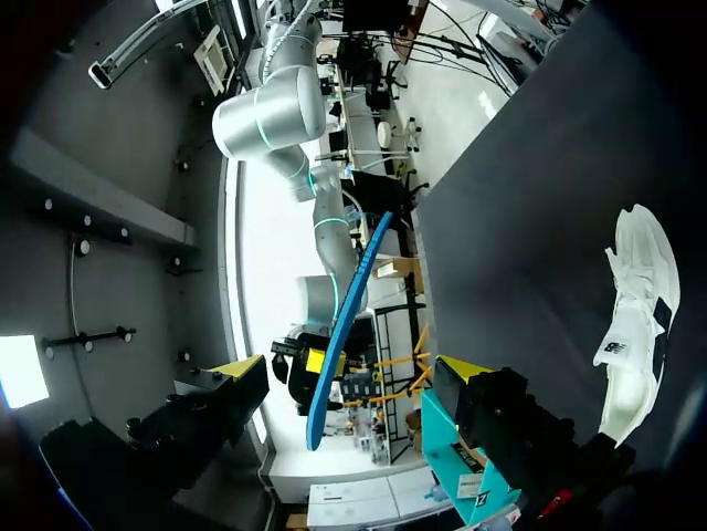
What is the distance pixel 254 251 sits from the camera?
317.2 centimetres

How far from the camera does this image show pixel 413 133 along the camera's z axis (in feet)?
7.803

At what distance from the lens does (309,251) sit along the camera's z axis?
3210mm

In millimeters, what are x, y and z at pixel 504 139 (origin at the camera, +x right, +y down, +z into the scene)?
(327, -281, 361)

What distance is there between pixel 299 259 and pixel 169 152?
2.613 m

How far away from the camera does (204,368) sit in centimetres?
264.4

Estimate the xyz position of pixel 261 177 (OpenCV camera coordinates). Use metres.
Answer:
(-1.414, -1.468, 3.261)

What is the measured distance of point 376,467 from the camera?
8.070ft

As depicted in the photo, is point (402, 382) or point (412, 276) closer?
point (412, 276)

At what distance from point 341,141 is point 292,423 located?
14.280 feet

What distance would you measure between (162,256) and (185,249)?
371 mm

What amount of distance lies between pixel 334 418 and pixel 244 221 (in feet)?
10.692

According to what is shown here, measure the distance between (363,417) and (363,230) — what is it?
2655 millimetres

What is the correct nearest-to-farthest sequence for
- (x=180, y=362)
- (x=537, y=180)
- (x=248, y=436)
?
1. (x=537, y=180)
2. (x=180, y=362)
3. (x=248, y=436)

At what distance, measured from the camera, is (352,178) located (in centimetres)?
221.2

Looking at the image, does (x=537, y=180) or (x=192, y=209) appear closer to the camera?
(x=537, y=180)

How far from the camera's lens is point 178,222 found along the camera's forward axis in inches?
89.58

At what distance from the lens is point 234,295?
2803 mm

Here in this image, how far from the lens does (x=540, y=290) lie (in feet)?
1.121

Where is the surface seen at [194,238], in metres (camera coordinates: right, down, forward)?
(-2.184, -0.459, 2.710)

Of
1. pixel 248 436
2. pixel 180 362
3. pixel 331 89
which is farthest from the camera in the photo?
pixel 331 89

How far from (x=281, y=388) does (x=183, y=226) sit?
2.672m

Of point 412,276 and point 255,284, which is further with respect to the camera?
point 255,284
